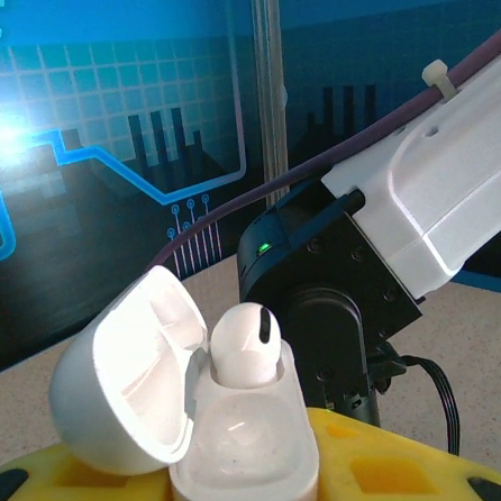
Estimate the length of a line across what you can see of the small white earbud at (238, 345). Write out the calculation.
Actual size ≈ 1.4 cm
Edges: (210, 345), (280, 345)
Size in pixels = 280 − 210 = 70 px
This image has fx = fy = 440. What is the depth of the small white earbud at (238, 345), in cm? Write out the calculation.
Distance from the camera = focal length × actual size ÷ size in pixels = 440 × 1.4 ÷ 70 = 8.8 cm
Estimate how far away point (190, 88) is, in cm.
76.0
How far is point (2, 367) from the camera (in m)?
0.63
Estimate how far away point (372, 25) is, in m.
0.71
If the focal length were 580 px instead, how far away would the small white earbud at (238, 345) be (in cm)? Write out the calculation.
Distance from the camera = focal length × actual size ÷ size in pixels = 580 × 1.4 ÷ 70 = 11.6 cm
